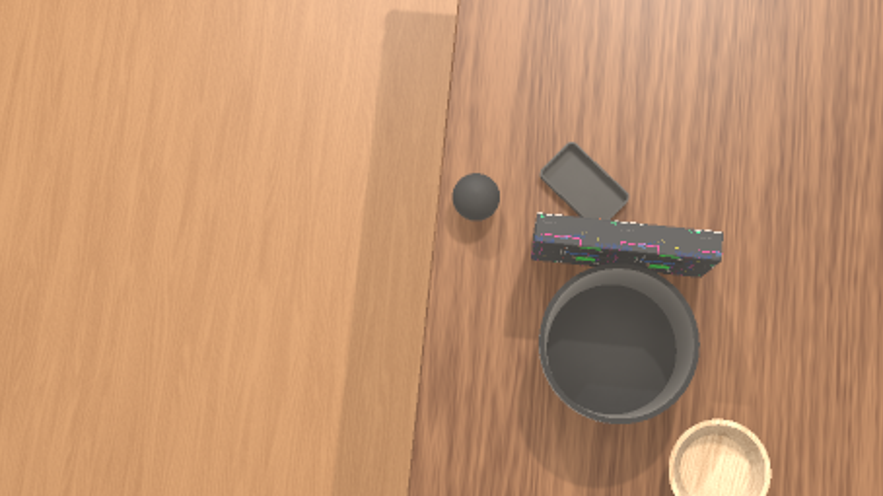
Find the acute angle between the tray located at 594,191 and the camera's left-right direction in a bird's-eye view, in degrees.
approximately 45°
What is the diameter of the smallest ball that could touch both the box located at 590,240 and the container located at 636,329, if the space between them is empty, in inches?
approximately 0.2 inches
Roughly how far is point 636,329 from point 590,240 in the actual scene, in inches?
approximately 5.0 inches
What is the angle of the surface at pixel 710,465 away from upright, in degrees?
approximately 90°
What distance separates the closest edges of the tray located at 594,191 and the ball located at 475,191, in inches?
approximately 1.6 inches
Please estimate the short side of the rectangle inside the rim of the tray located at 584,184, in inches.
approximately 1.6 inches
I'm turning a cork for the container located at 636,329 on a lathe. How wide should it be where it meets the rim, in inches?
approximately 4.9 inches
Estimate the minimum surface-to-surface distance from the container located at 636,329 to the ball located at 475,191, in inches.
approximately 3.7 inches
